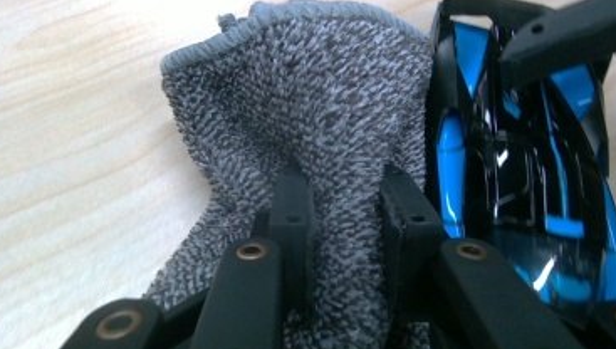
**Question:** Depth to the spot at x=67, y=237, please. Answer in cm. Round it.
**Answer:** 11 centimeters

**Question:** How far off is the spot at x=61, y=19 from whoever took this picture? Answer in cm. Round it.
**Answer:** 14 centimeters

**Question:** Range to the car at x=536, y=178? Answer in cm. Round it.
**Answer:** 10 centimeters

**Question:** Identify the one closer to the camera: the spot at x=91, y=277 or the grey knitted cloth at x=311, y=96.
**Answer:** the grey knitted cloth at x=311, y=96

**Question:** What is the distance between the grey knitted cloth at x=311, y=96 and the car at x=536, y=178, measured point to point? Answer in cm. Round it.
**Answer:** 7 centimeters

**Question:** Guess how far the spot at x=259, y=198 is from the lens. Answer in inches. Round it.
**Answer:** 4 inches

